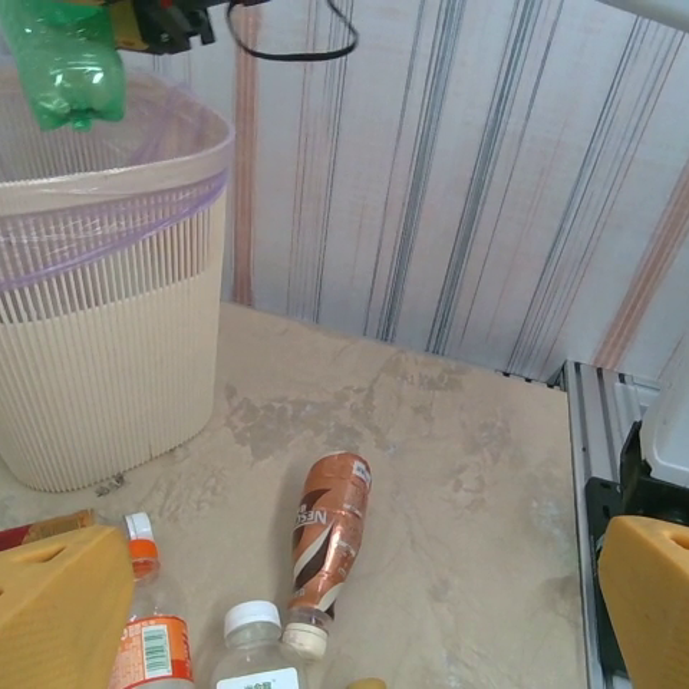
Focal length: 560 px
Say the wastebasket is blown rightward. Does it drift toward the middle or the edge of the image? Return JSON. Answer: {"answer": "the middle"}
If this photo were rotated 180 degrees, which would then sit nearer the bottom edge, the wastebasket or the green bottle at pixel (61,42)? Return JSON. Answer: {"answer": "the green bottle"}
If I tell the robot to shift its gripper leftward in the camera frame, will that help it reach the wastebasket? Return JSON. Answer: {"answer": "yes"}
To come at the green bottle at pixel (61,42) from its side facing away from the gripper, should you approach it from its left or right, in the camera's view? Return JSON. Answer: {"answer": "left"}
